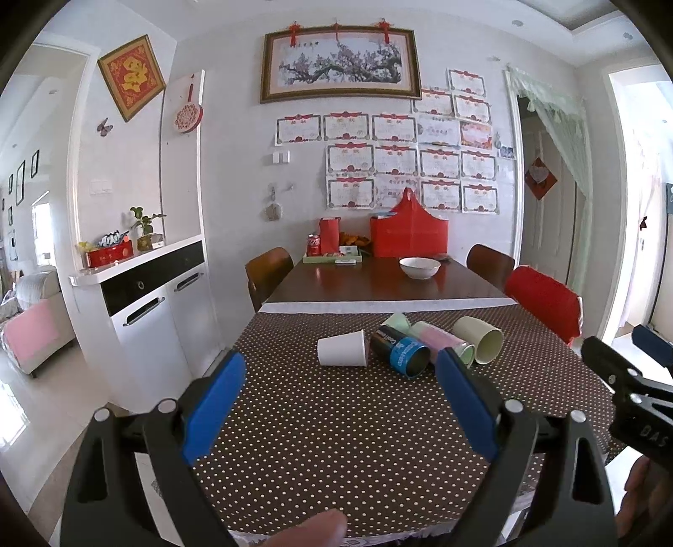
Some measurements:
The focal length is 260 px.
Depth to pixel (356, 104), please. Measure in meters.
It's roughly 1.275m from the lens.

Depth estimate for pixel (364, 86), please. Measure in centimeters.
About 122.2cm.

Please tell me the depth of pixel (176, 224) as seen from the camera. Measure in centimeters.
About 150.4cm.

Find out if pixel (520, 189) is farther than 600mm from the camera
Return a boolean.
True

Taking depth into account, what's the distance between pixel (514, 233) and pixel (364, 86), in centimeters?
approx 137.2cm

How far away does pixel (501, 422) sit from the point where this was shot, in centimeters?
Close to 6.4cm.

